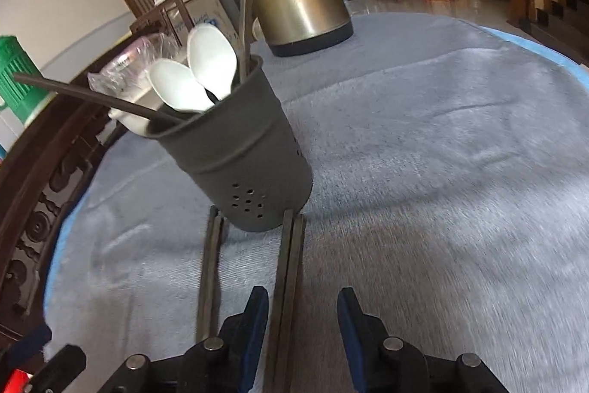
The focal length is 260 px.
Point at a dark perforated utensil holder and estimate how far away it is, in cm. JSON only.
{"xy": [240, 150], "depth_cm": 12.8}
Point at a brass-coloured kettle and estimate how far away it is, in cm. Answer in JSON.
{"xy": [299, 10], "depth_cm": 29.5}
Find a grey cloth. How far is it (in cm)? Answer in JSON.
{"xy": [476, 195], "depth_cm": 14.1}
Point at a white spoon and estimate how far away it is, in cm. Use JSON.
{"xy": [211, 53], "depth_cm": 13.2}
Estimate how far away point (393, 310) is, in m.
0.13
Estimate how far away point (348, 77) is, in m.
0.27
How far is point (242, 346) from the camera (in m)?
0.08
